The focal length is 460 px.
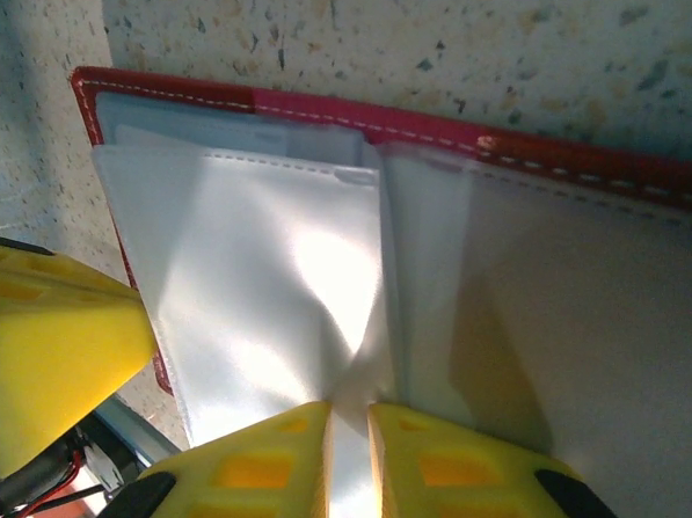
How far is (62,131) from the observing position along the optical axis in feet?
0.465

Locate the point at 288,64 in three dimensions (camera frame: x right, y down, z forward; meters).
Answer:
(-0.009, -0.032, 0.074)

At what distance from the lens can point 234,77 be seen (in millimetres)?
83

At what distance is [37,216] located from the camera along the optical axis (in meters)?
0.193

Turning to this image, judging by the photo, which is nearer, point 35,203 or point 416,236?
point 416,236

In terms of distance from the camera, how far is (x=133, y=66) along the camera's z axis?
10.2 centimetres

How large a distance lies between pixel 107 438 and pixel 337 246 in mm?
275

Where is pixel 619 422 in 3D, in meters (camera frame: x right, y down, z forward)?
(0.038, 0.022, 0.062)

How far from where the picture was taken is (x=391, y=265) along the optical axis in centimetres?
7.4

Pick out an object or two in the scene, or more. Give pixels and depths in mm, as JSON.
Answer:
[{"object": "pale pocket sleeve", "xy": [275, 286], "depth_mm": 90}]

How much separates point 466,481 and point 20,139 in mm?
191

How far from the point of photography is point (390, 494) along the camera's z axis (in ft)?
0.204

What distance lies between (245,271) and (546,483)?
6.4 centimetres

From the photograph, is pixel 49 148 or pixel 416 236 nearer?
pixel 416 236

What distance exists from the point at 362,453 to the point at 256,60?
3.21 inches

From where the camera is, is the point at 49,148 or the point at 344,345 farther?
the point at 49,148

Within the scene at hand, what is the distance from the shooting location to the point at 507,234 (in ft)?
0.200

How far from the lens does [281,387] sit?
0.105 meters
